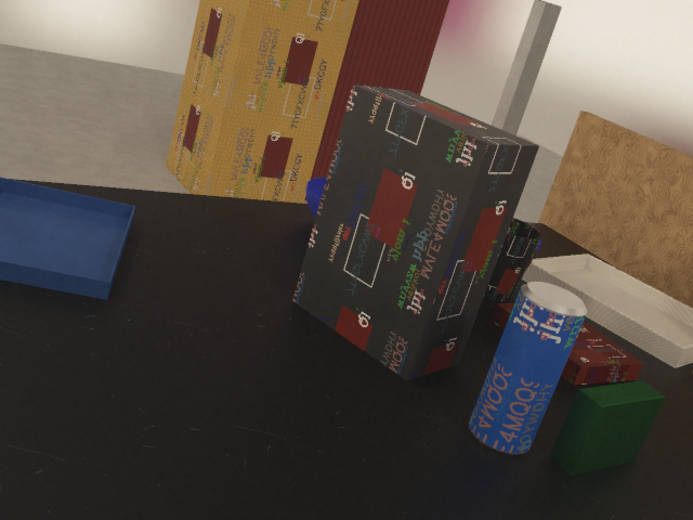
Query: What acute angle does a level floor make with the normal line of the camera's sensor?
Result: 20°.
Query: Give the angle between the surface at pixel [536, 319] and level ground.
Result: 90°.
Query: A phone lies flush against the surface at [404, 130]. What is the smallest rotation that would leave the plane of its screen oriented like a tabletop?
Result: 90°.
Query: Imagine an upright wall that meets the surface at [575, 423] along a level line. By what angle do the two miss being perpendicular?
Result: 90°.
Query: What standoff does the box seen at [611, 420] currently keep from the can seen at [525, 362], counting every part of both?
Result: 17 mm.
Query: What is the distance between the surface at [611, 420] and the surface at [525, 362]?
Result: 91 mm.
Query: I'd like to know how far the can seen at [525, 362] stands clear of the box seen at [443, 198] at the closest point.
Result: 68 mm.
